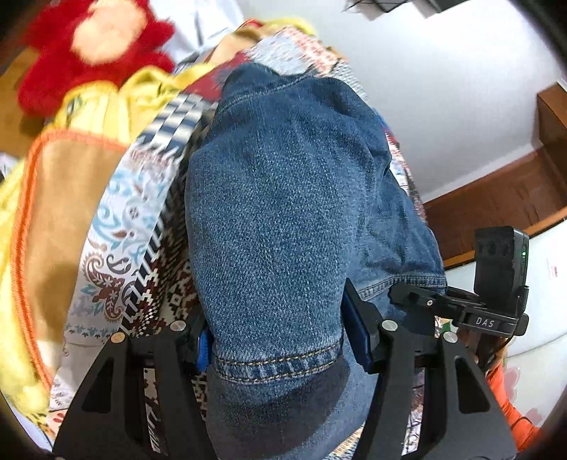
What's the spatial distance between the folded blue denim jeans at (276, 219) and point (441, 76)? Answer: 177.3 cm
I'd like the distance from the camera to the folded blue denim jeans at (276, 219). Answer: 7.0 cm
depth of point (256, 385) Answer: 5.7 cm
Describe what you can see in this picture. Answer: A black gripper is holding a bunched-up piece of blue denim over a pile of patterned and yellow fabrics, with another robot arm at the right.
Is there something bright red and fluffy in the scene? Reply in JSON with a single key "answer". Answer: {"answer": "yes"}
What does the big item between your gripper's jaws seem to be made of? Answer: It seems to be made of blue denim.
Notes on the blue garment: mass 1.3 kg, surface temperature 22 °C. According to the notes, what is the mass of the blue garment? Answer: The blue garment's mass is 1.3 kg.
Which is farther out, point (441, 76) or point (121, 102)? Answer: Point (441, 76)
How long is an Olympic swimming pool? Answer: 50 metres
